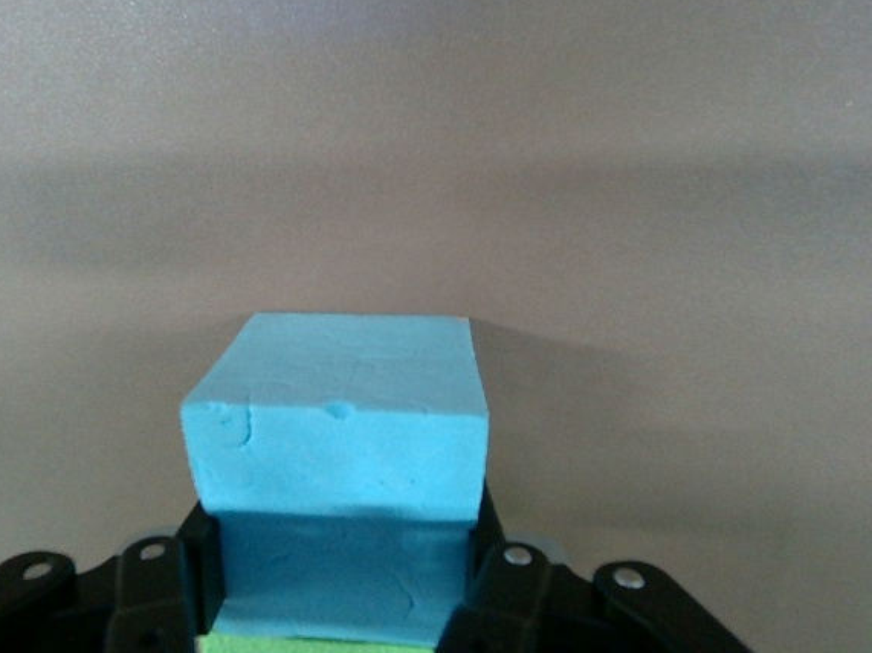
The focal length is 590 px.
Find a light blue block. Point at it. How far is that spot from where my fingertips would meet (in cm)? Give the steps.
Where the fingertips would meet: at (351, 517), depth: about 16.4 cm
Light blue block: at (338, 427), depth: about 11.6 cm
Ahead = object depth - fingertip depth = 11.6 - 16.4 = -4.8 cm
Right of the fingertips: about 0.1 cm
Down from the fingertips: about -3.6 cm
Straight-line distance = sqrt(ahead^2 + right^2 + down^2) = sqrt((-4.8)^2 + 0.1^2 + (-3.6)^2) = 6.0 cm
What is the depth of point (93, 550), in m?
0.206
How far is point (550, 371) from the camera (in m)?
0.166
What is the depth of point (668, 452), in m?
0.170
